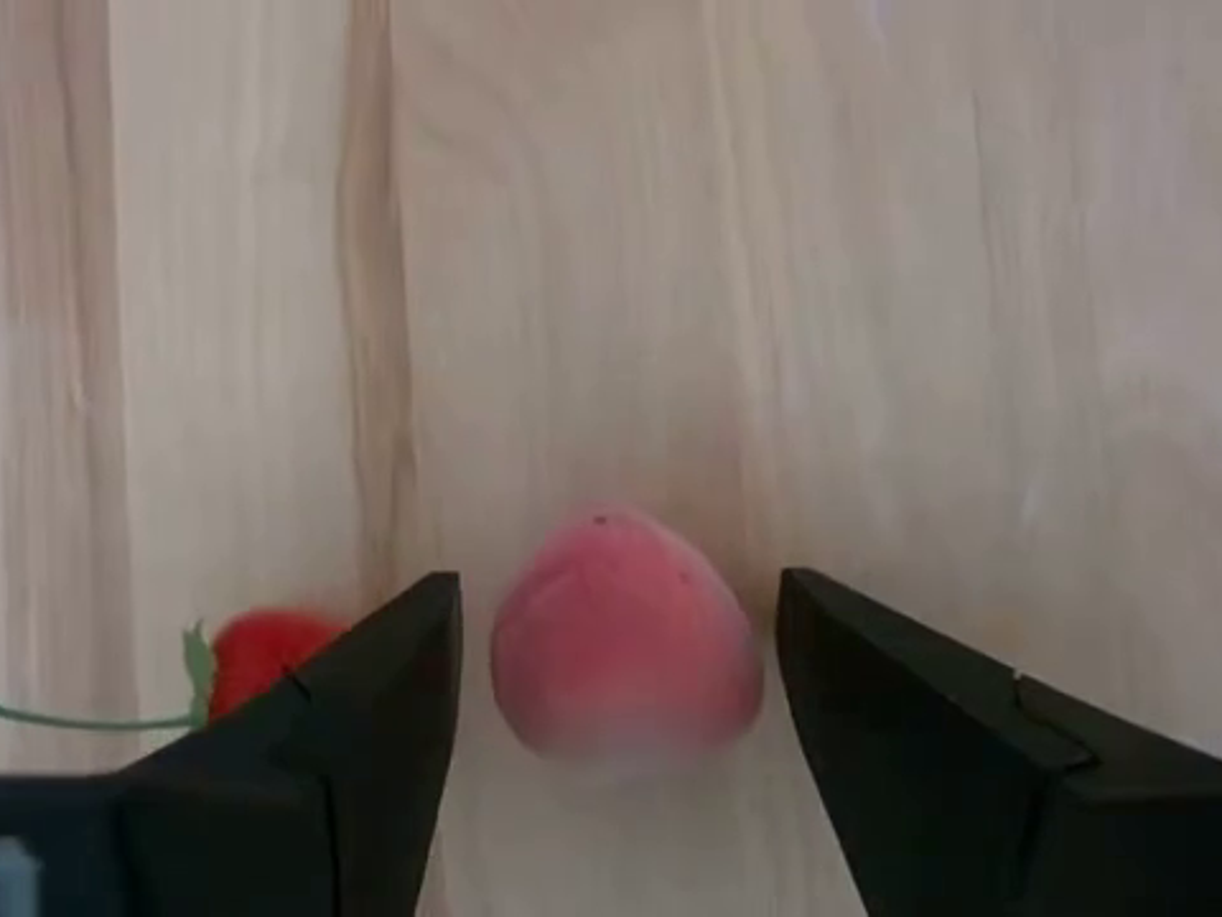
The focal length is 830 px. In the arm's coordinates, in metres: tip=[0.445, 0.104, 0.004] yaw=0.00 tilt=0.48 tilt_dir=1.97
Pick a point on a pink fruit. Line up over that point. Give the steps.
Pink fruit: at (627, 635)
Where the gripper would land: (618, 602)
Gap right in the picture ≈ 0.002 m
Gap up in the picture ≈ -0.002 m
Picture right, in the arm's axes = (cos(yaw), sin(yaw)) = (cos(0.00), sin(0.00)) = (1.000, 0.000)
Picture up, in the arm's axes = (-sin(yaw), cos(yaw)) = (0.000, 1.000)
Move = gap right × picture right + gap up × picture up = 0.002 × (1.000, 0.000) + (-0.002) × (0.000, 1.000) = (0.002, -0.002) m
New position = tip + move = (0.445, 0.104) + (0.002, -0.002) = (0.447, 0.102) m
Distance to move = √(0.002² + (-0.002)²) = 0.003 m
Lined up to begin with (within 0.02 m)? 0.003 < 0.02, so yes
